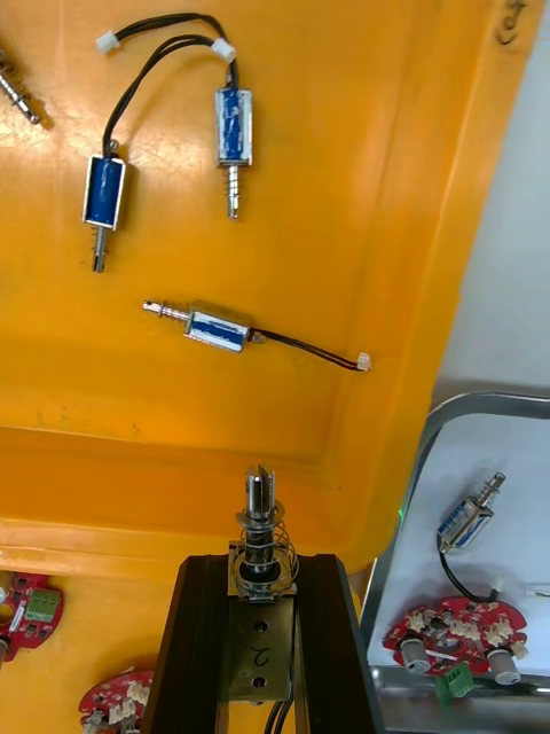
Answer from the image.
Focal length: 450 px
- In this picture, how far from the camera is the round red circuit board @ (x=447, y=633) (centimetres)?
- Roughly 30.0 cm.
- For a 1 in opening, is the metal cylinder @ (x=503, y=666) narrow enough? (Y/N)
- Y.
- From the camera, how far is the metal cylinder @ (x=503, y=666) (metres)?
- Roughly 0.296 m.
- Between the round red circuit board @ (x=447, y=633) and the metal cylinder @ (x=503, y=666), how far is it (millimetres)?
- Roughly 41 mm.
